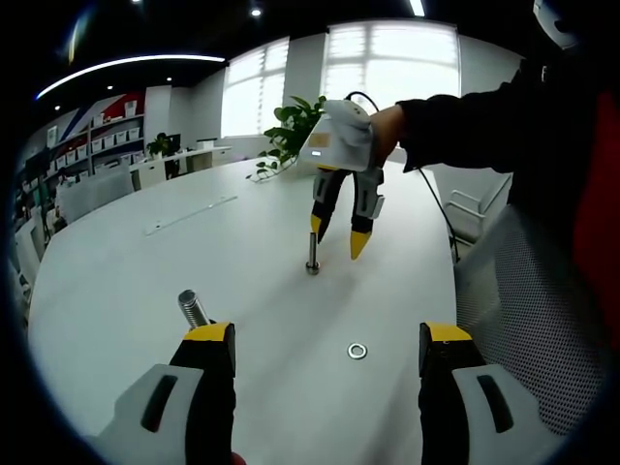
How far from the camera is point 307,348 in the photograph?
7.21 inches

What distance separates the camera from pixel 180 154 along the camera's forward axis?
2.302 metres

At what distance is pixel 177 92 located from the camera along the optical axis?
3.239 meters

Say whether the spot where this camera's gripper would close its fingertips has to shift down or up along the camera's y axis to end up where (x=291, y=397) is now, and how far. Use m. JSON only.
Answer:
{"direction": "down", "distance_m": 0.078}

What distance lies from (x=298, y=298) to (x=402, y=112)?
281 mm

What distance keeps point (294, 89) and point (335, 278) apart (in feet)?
10.056

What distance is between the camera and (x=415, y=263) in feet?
1.086

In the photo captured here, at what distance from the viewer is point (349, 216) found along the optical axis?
19.35 inches

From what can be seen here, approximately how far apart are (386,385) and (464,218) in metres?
1.414

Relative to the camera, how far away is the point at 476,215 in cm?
112.2

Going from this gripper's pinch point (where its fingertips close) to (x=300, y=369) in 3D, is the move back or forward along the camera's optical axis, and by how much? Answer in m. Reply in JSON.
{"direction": "forward", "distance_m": 0.045}

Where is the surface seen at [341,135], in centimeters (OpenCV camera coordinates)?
(1.8, -9.9, 18.3)

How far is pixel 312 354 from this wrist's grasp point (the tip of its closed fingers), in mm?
85

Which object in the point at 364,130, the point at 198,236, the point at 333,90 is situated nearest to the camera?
the point at 364,130

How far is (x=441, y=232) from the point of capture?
0.461 m

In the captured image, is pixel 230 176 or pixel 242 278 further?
pixel 230 176

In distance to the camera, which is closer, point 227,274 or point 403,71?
point 227,274

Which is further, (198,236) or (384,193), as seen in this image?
(384,193)

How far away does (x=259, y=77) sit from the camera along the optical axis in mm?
2646

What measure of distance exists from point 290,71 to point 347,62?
916 millimetres

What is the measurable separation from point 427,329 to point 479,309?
0.206m

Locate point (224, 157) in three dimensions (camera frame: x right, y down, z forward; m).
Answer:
(-1.735, -1.395, 3.119)

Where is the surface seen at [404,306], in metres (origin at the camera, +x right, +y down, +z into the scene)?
(0.105, 0.090, 0.240)

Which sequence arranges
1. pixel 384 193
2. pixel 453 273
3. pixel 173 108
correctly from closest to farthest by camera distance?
1. pixel 453 273
2. pixel 384 193
3. pixel 173 108

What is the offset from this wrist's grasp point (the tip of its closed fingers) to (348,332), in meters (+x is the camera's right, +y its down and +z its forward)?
(0.024, 0.045, 0.088)

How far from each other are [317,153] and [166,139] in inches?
139.17

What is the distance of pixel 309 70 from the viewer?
2162 millimetres
